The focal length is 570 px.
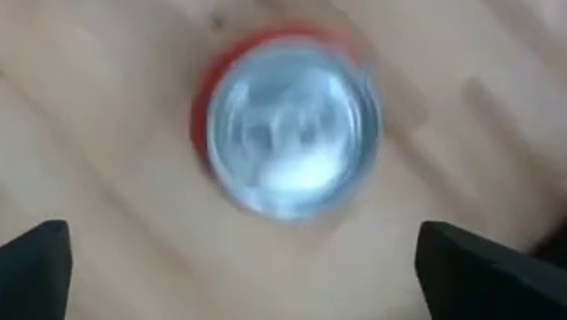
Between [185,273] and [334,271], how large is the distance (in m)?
0.082

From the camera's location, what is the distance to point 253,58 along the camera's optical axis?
0.568 ft

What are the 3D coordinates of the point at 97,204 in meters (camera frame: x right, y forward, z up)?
(-0.100, 0.299, -0.024)

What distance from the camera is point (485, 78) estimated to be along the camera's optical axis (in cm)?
30.8

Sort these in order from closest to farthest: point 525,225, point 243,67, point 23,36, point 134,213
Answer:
point 243,67
point 23,36
point 134,213
point 525,225

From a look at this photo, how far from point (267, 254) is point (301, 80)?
6.29 inches

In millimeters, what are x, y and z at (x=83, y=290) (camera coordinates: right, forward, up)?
(-112, 308, -73)

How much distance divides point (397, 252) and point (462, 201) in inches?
1.72

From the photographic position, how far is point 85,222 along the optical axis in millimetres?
300

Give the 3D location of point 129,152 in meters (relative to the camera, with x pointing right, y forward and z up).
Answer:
(-0.082, 0.295, 0.004)

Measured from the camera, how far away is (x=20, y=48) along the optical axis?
0.906ft

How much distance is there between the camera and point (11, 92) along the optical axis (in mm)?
280

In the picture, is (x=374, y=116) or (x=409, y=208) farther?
(x=409, y=208)

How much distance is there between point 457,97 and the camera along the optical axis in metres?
0.309

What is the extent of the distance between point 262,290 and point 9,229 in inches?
5.64

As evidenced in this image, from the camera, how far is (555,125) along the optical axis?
0.318 meters

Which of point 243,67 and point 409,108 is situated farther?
point 409,108

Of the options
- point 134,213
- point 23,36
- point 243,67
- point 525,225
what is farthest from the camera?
point 525,225

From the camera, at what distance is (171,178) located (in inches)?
11.83

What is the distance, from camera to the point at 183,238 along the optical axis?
1.012ft

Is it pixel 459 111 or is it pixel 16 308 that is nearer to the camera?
pixel 16 308

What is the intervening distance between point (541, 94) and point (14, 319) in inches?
11.67
